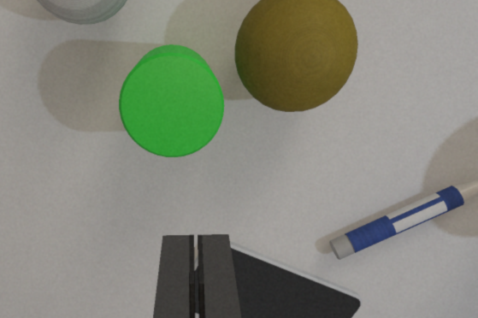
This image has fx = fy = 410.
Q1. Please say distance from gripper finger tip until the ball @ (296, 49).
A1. 13.2 cm

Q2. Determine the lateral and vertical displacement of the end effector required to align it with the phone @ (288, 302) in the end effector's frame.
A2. right by 7.5 cm / down by 16.1 cm

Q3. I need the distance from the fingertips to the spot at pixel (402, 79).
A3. 23.0 cm

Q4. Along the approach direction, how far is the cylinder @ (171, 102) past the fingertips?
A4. 11.7 cm

